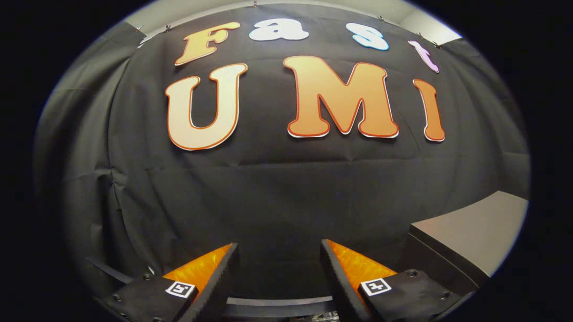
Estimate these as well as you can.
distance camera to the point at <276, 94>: 20.0 inches
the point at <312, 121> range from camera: 19.9 inches
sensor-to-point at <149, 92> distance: 20.0 inches
